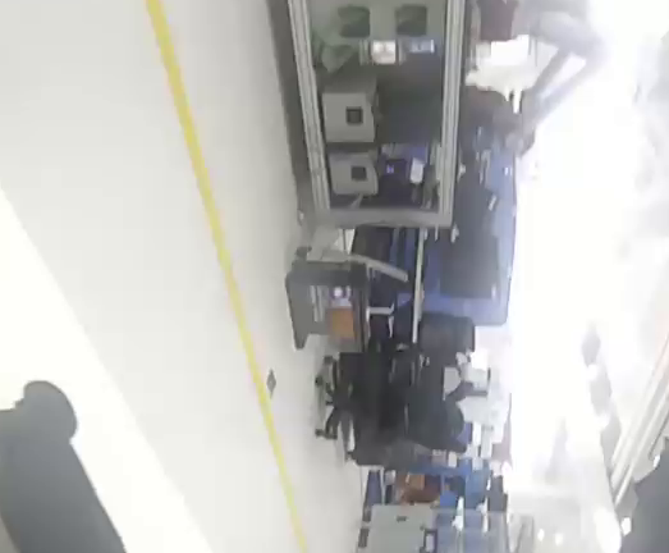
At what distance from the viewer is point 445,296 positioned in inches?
158.50

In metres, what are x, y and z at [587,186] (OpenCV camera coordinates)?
(2.352, -0.744, 5.464)

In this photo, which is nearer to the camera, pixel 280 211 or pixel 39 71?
pixel 39 71

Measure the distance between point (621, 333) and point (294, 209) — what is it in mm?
4460

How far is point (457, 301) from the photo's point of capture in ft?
13.245

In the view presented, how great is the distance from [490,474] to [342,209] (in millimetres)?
3323

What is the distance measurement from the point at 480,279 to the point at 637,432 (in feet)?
10.884

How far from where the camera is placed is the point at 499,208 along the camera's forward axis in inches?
157.42

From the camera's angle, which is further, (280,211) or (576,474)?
(576,474)

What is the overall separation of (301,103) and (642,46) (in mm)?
4943

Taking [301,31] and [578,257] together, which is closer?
[301,31]

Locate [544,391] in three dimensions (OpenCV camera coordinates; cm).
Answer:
(224.3, 123.1, 577.2)

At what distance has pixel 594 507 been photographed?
18.188ft

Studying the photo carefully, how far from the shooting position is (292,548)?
3.229 metres

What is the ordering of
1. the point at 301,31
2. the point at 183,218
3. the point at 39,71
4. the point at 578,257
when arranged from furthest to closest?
the point at 578,257 > the point at 301,31 > the point at 183,218 > the point at 39,71

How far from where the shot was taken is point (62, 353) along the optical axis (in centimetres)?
41.8

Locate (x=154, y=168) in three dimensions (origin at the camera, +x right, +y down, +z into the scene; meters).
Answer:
(-0.545, -0.291, 1.978)

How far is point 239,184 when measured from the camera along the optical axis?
2671 millimetres

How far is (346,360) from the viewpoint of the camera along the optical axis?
3891 mm

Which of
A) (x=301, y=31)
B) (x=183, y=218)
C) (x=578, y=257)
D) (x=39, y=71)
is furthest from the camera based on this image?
(x=578, y=257)

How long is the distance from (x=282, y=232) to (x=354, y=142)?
648 millimetres

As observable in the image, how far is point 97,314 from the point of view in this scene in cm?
159.4

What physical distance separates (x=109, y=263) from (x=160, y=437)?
1.899 feet
